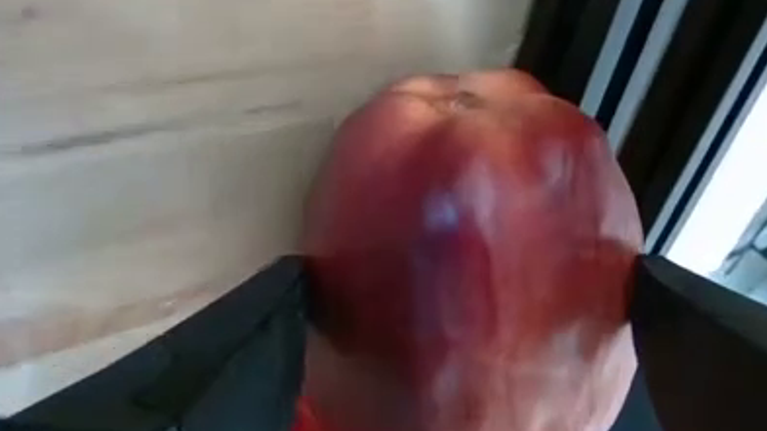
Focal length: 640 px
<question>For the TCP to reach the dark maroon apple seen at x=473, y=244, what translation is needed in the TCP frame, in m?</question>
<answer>Left: 0.003 m / up: 0.016 m / back: 0.013 m</answer>
